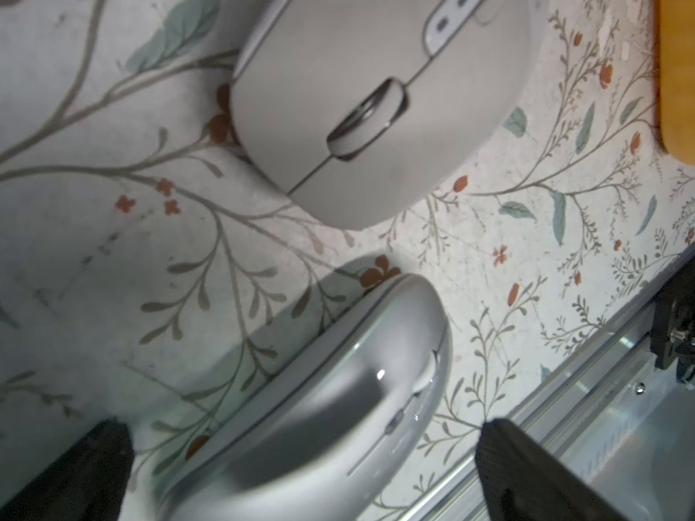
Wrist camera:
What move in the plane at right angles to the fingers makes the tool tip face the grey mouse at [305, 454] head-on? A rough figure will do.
right by 0 cm, then down by 1 cm
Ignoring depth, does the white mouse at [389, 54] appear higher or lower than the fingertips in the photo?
higher
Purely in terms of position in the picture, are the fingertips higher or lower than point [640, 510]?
higher
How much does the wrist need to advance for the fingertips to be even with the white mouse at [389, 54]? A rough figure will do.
about 2 cm
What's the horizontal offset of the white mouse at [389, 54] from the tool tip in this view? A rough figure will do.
right by 2 cm
